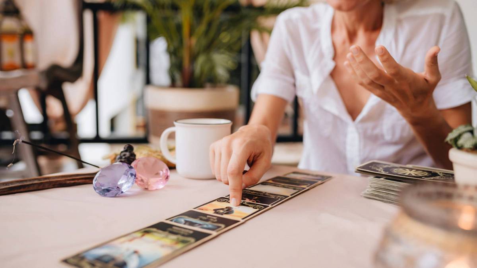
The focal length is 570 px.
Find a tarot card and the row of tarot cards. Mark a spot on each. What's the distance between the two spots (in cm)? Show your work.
Tarot card: at (404, 171), depth ≈ 76.7 cm
Row of tarot cards: at (194, 225), depth ≈ 61.7 cm
Gap across the image ≈ 27.4 cm
Depth gap = 76.7 - 61.7 = 15.0 cm
Total distance = √(gap across the image² + depth gap²) = √(27.4² + 15.0²) = 31.2 cm
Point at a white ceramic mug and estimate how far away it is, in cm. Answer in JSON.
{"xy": [194, 145], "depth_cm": 80.6}
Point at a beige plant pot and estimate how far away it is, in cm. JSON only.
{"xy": [187, 106], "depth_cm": 206.8}
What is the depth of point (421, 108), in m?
0.889
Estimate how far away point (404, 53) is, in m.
1.108
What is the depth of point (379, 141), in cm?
115.2
